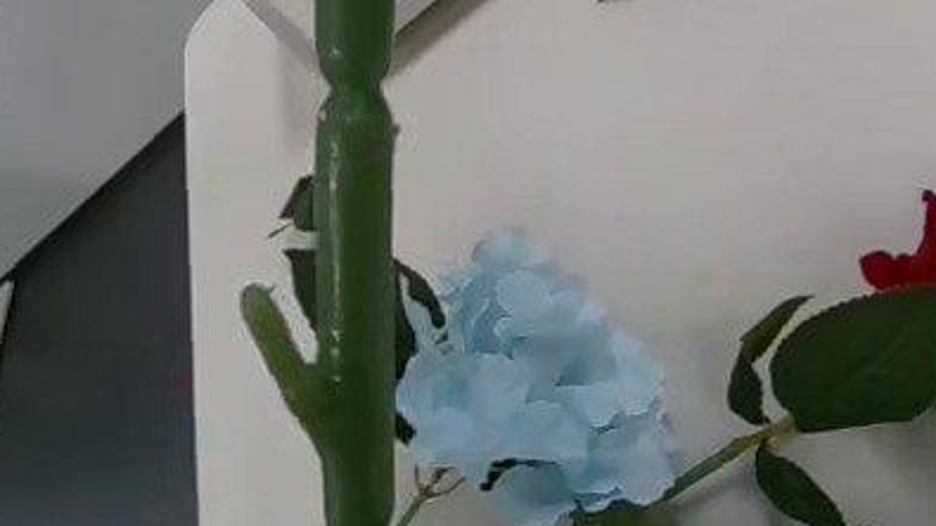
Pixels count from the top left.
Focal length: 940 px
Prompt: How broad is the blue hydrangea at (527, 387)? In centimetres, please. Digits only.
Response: 9

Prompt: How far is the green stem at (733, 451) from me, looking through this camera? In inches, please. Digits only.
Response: 14

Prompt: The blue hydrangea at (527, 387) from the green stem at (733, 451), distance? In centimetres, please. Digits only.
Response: 9

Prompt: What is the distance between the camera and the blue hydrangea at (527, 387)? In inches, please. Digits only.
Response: 14

